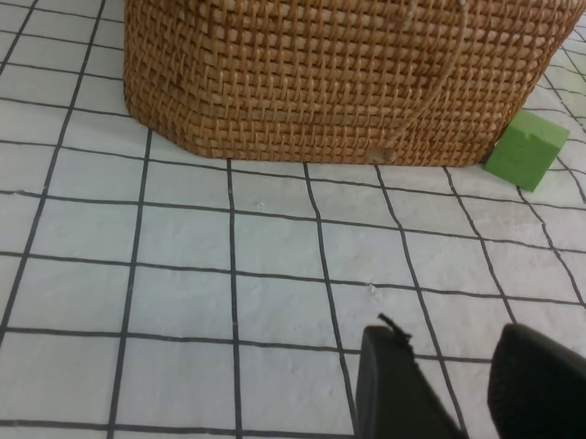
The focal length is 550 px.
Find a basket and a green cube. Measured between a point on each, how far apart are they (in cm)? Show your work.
Basket: pixel (329, 80), depth ~ 30.1 cm
Green cube: pixel (525, 148), depth ~ 35.1 cm
Gap across the image ~ 13.6 cm
Depth gap = 35.1 - 30.1 = 5.0 cm
Straight-line distance = sqrt(gap across the image**2 + depth gap**2) = sqrt(13.6**2 + 5.0**2) = 14.5 cm
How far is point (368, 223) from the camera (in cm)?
31.4
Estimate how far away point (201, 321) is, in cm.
24.5
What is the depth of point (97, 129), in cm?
32.7
